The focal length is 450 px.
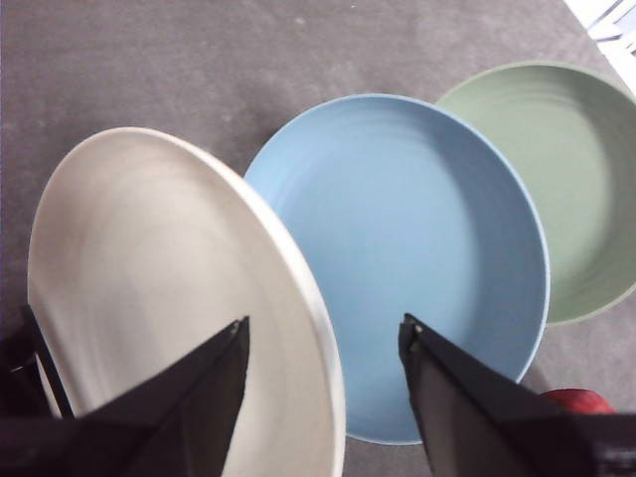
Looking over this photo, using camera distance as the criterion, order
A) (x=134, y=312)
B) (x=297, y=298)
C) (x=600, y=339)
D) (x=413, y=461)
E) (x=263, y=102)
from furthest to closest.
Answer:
(x=600, y=339)
(x=263, y=102)
(x=413, y=461)
(x=134, y=312)
(x=297, y=298)

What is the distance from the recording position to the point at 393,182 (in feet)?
0.889

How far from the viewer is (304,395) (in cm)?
16.2

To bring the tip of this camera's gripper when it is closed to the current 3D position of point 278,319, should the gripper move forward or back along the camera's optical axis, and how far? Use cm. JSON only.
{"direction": "forward", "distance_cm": 4.1}

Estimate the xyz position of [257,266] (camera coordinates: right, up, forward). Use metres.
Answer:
(-0.027, -0.011, 0.178)

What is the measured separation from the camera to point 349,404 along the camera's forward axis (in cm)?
28.6

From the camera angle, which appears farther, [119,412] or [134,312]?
[134,312]

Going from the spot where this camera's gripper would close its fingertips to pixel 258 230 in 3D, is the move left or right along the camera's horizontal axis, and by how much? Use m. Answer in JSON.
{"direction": "left", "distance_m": 0.024}

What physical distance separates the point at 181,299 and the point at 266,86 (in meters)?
0.288

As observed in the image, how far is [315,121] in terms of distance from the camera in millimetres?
278

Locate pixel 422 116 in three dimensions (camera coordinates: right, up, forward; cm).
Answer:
(5.3, 6.7, 24.6)

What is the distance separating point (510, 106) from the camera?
13.97 inches

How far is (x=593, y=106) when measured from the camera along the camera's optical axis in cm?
32.2

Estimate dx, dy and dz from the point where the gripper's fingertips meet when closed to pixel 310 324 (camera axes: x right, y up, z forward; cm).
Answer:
(-0.5, 0.0, 1.1)

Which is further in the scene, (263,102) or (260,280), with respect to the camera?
(263,102)

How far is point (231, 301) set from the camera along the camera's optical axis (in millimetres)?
196

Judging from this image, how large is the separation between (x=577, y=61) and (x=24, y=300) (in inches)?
31.17

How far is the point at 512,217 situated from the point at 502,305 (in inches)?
1.81

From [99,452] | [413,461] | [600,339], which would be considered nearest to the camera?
[99,452]

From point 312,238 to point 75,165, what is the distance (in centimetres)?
14.8

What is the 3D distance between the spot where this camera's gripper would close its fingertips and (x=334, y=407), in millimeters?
25

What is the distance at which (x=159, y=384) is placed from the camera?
0.300 feet

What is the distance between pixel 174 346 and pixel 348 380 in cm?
12.1

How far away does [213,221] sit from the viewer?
0.190m

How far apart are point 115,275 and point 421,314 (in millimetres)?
169

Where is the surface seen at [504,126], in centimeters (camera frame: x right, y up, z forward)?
(14.2, 9.0, 36.1)

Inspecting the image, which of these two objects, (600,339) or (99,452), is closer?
(99,452)
